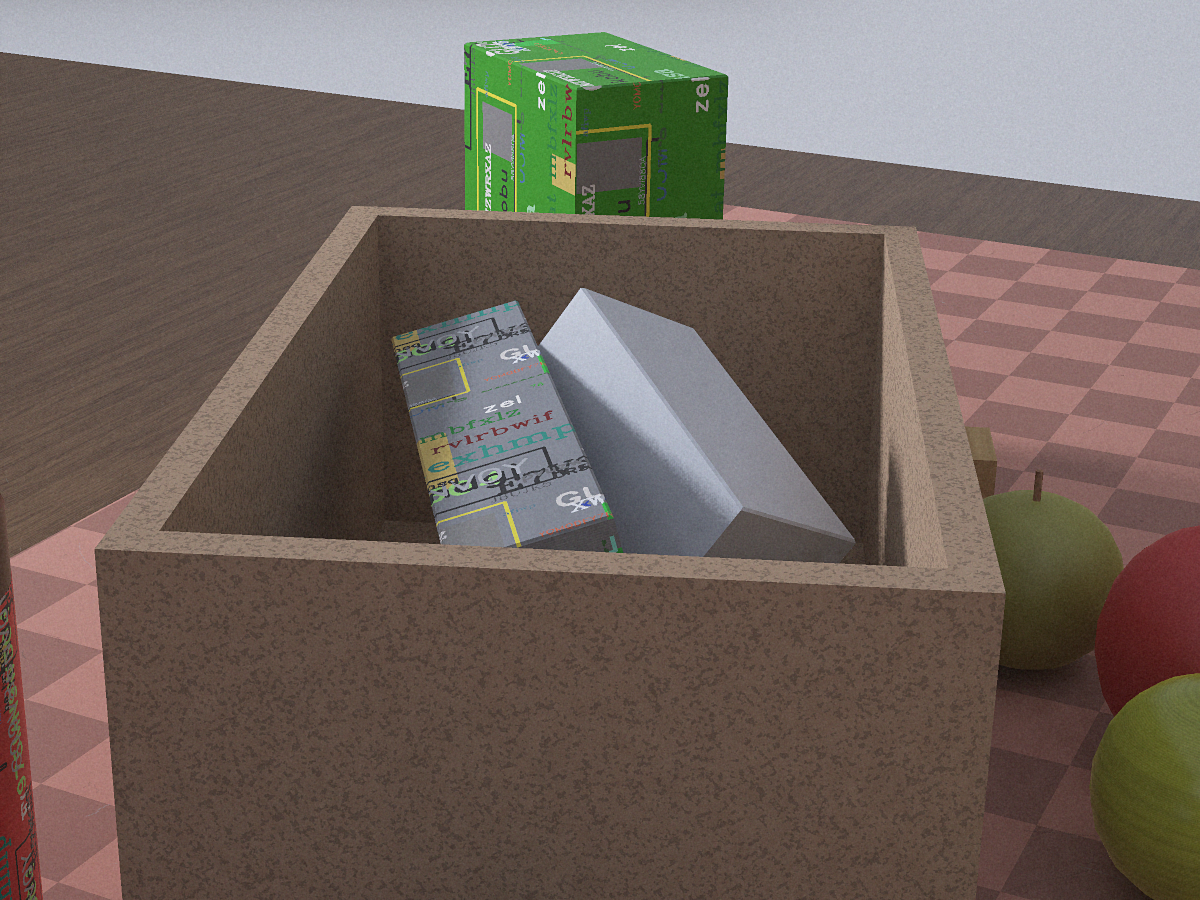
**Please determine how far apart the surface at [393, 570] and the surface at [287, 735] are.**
About 5.0 centimetres apart.

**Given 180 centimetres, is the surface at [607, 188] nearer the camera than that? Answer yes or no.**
yes

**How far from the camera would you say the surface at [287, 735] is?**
46.9 centimetres, roughly.

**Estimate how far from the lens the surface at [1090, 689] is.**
65.7 centimetres.

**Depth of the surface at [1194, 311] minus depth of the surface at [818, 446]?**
Estimated 29.5 centimetres.

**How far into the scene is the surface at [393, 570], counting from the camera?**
Approximately 45.1 centimetres.

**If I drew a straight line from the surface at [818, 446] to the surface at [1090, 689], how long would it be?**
I'd say 13.9 centimetres.

